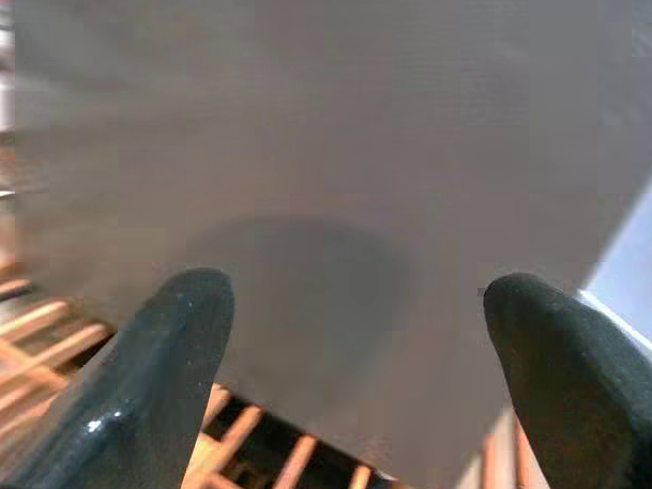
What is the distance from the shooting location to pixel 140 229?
30.1 cm

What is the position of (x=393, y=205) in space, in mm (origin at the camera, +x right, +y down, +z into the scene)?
(36, -21, 237)

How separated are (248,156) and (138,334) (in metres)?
0.198

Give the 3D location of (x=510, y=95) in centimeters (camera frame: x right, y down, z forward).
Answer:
(8.4, -6.8, 19.8)

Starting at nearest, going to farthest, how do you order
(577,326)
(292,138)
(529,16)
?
(577,326)
(529,16)
(292,138)

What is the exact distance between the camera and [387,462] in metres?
0.308

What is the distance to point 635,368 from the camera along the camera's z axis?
6.1cm

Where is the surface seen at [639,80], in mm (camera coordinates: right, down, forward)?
(131, -68, 181)

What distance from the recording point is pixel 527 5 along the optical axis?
0.183m

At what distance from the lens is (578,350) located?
67 millimetres

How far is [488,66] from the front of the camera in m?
0.196

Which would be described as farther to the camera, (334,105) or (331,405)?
(331,405)

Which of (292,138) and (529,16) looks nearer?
(529,16)

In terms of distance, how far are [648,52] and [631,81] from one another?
11mm

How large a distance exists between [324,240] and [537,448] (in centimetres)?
18.7

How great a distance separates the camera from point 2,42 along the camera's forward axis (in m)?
0.281

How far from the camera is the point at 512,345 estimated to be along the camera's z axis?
89mm

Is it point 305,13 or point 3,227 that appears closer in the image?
point 305,13

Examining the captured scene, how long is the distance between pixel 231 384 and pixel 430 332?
6.25 inches

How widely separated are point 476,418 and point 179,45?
283 mm

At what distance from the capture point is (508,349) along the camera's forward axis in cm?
9.1

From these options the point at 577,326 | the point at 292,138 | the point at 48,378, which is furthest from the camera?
the point at 48,378

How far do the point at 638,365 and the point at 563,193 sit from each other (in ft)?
0.546
